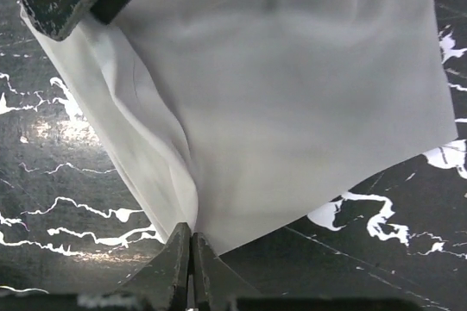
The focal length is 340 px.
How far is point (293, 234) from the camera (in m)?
0.168
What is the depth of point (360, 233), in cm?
16.6
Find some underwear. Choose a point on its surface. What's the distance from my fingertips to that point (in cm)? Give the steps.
Where the fingertips would meet: at (190, 238), depth ≈ 14.9 cm
Underwear: at (286, 96), depth ≈ 15.1 cm
Ahead = object depth - fingertip depth = 15.1 - 14.9 = 0.2 cm
Right of the fingertips ≈ 4.3 cm
Down from the fingertips ≈ -6.3 cm
Straight-line distance = √(ahead² + right² + down²) = √(0.2² + 4.3² + (-6.3)²) = 7.6 cm
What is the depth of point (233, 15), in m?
0.146
